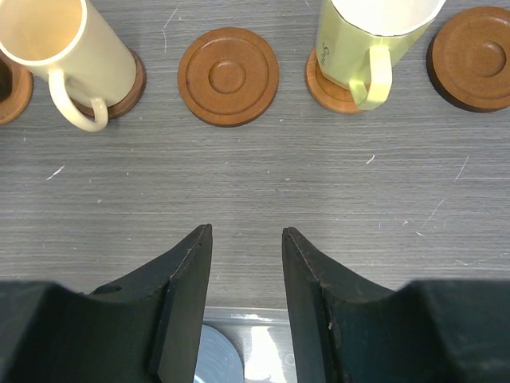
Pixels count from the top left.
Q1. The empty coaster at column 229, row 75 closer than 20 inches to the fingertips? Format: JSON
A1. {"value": true}

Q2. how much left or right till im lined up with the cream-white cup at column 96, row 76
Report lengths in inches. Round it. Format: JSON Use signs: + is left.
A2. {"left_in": 6}

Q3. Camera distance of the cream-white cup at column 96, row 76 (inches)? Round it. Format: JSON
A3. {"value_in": 11}

